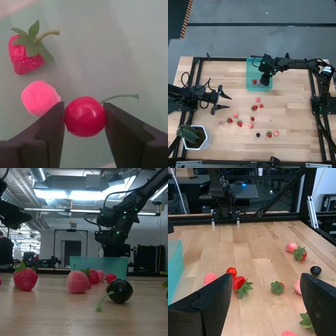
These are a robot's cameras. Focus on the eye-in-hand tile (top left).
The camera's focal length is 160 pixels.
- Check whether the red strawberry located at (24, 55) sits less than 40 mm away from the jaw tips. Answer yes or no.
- No
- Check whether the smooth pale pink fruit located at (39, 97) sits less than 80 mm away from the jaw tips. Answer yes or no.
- Yes
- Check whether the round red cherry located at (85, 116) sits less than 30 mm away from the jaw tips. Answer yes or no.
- Yes
